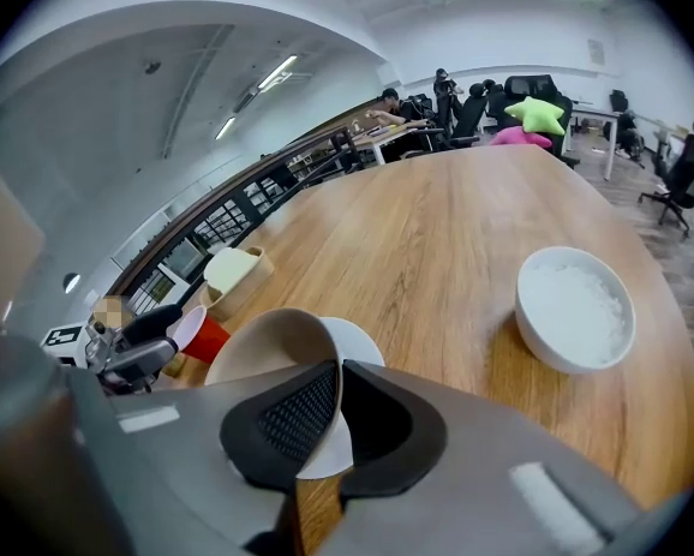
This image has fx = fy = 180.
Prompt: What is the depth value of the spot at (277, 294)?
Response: Approx. 29.8 cm

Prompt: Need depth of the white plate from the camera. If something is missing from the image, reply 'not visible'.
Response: Approx. 17.2 cm

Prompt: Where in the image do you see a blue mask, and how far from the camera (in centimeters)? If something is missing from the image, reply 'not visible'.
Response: not visible

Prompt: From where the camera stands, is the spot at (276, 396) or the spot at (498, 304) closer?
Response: The spot at (276, 396)

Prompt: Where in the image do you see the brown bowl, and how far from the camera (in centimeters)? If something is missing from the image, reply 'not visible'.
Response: (269, 342), 12.8 cm

